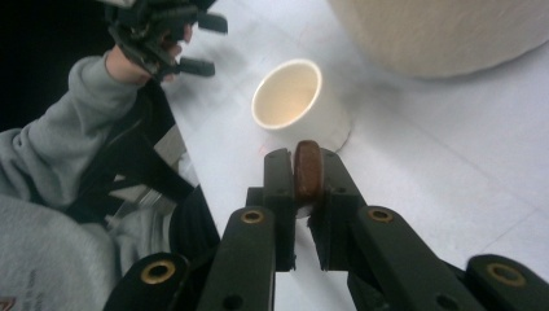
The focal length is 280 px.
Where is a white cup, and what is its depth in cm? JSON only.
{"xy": [299, 125], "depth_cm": 20.3}
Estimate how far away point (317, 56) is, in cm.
31.9
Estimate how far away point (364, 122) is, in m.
0.248
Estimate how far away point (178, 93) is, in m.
0.463
